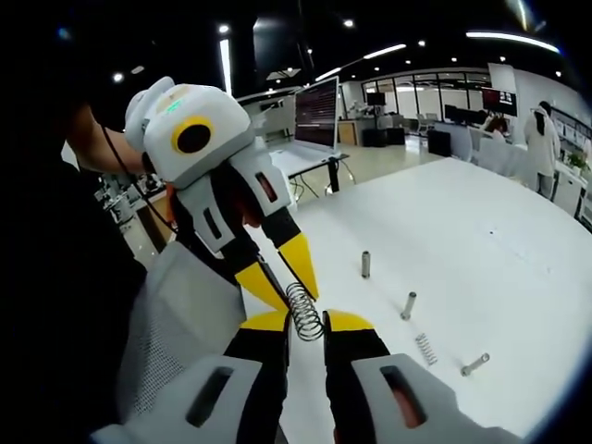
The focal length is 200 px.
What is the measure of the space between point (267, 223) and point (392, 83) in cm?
657.3

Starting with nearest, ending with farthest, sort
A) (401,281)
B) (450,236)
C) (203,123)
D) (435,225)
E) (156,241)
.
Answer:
1. (203,123)
2. (401,281)
3. (450,236)
4. (435,225)
5. (156,241)

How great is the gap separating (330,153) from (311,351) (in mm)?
519

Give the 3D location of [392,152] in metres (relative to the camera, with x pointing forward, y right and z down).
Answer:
(3.901, 2.020, -1.682)

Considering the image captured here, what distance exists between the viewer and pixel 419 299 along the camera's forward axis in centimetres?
26.9

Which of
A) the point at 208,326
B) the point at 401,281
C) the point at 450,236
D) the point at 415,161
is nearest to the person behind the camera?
the point at 208,326

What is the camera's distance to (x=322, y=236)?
0.481m

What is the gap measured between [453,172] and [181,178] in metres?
0.981

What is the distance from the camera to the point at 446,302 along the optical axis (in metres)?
0.245

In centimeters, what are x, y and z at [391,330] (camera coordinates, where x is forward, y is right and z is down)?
(24.0, 13.1, 15.5)

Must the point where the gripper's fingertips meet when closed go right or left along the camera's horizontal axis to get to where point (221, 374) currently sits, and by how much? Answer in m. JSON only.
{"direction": "left", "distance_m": 0.033}

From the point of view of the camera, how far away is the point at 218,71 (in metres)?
3.314

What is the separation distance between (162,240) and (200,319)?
7.390ft

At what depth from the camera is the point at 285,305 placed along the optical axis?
0.425ft

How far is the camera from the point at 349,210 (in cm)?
56.5

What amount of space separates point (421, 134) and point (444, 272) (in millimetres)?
5180

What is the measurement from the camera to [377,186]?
0.670 meters

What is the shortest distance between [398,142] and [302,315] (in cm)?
529.8

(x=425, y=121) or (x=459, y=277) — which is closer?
(x=459, y=277)

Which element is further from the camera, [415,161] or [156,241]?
[415,161]

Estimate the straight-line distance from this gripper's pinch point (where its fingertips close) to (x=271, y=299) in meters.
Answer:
0.029

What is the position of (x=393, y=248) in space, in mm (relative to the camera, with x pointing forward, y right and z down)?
(390, 194, 48)

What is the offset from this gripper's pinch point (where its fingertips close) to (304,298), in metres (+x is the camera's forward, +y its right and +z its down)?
(0.007, -0.003, -0.011)

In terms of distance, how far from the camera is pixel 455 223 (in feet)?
1.315

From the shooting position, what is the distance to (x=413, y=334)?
22.3 cm

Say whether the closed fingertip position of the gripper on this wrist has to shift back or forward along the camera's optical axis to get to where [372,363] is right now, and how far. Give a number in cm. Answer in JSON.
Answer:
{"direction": "back", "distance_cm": 7.1}

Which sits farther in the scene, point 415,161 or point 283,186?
point 415,161
